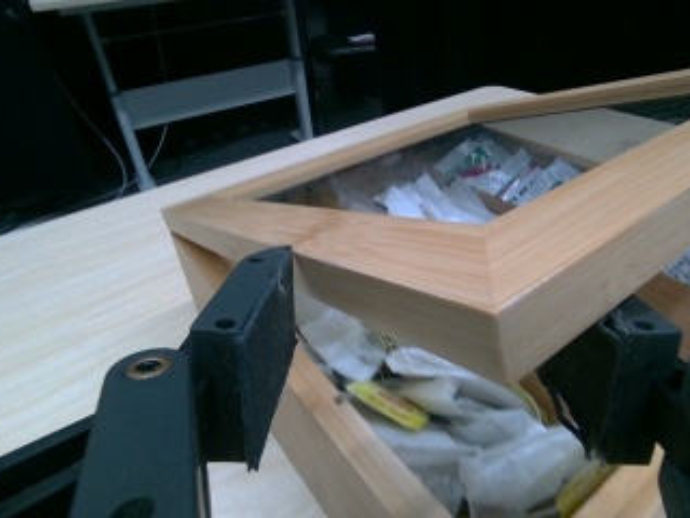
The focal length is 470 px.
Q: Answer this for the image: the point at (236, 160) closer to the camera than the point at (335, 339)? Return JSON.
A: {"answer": false}
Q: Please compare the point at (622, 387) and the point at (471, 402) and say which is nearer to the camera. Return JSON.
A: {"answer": "point at (622, 387)"}
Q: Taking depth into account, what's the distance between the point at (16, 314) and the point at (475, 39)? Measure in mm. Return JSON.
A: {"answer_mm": 1472}
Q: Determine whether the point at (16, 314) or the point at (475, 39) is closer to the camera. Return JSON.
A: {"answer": "point at (16, 314)"}
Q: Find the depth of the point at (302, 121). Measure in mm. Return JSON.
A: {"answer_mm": 2215}
